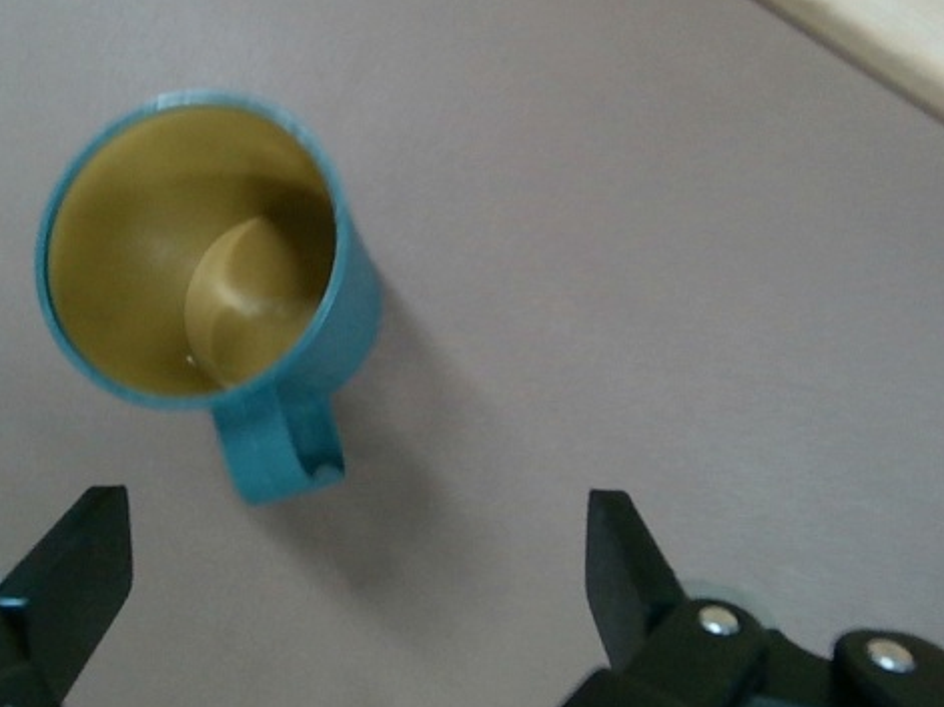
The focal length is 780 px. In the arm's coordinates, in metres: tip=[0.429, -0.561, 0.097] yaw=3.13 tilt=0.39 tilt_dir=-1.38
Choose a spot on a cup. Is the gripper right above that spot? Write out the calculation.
Cup: at (207, 281)
Spot straight below the gripper: (406, 512)
Offset right in the picture ≈ -0.075 m
Offset up in the picture ≈ 0.084 m
Picture right, in the arm's axes = (cos(yaw), sin(yaw)) = (cos(3.13), sin(3.13)) = (-1.000, 0.012)
Picture up, in the arm's axes = (-sin(yaw), cos(yaw)) = (-0.012, -1.000)
Move = offset right × picture right + offset up × picture up = -0.075 × (-1.000, 0.012) + 0.084 × (-0.012, -1.000) = (0.074, -0.085) m
Target = tip + move = (0.429, -0.561) + (0.074, -0.085) = (0.503, -0.646) m
Length of the move = √(0.074² + (-0.085)²) = 0.113 m
Lined up (within 0.02 m)? 0.113 ≥ 0.02, so no
